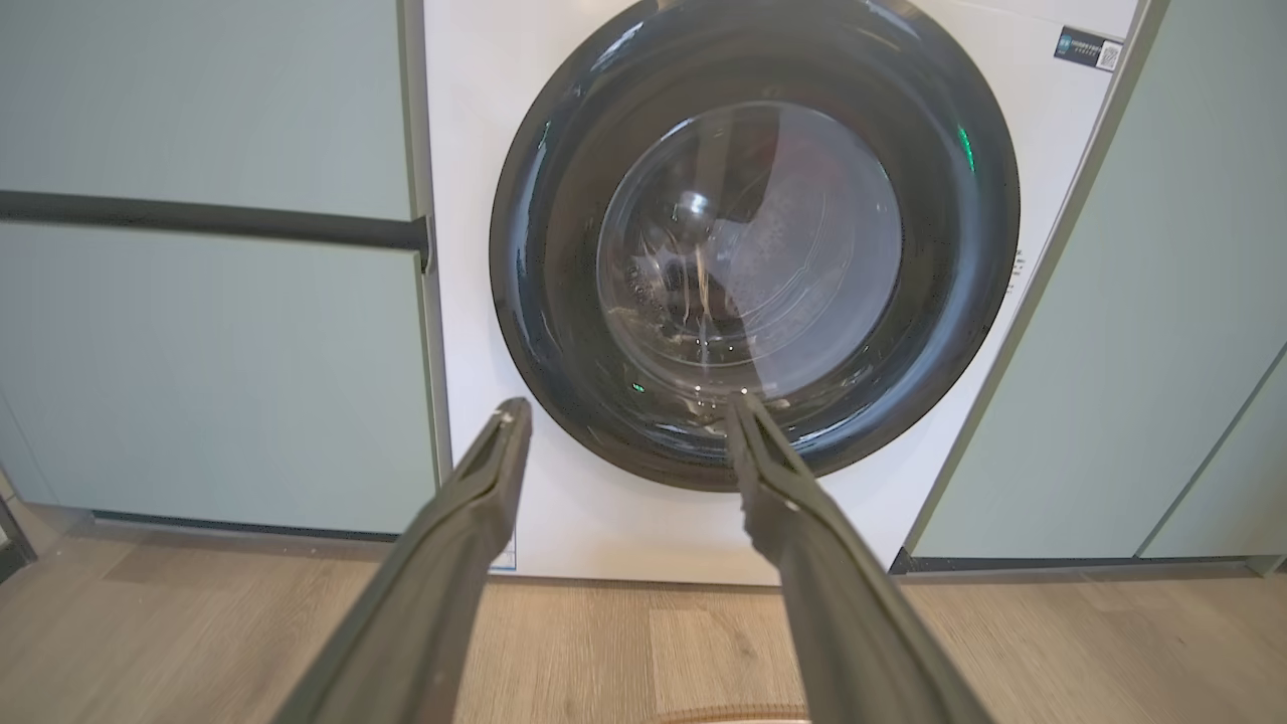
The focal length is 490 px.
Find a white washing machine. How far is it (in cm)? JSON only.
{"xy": [739, 169], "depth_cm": 46.4}
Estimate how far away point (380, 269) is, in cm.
47.7
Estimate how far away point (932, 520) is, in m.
0.686
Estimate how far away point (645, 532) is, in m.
0.641
